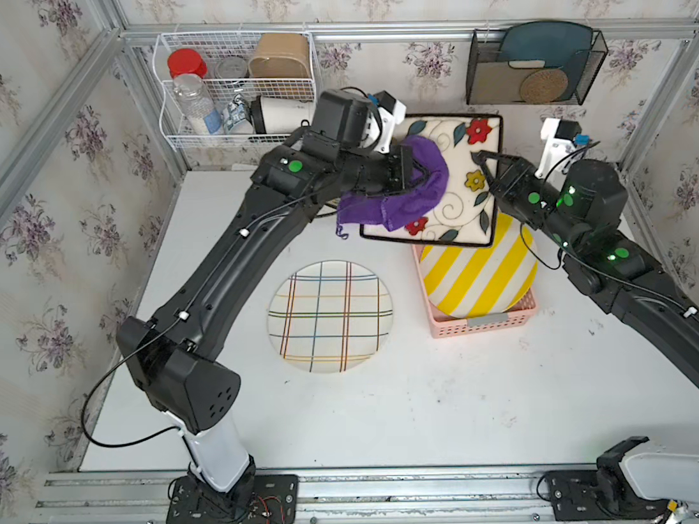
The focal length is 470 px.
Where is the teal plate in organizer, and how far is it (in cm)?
(565, 46), 97.3 cm
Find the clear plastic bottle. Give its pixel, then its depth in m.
(187, 88), 0.868 m
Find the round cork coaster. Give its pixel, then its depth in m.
(541, 85), 0.987 m
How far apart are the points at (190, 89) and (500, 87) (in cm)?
61.7
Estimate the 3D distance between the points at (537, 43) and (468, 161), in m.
0.381
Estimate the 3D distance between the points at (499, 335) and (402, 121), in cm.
49.4
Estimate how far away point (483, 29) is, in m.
0.946
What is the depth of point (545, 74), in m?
0.969
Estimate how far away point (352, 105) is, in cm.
55.2
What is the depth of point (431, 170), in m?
0.714
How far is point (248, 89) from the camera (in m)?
0.955
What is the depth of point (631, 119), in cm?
117.8
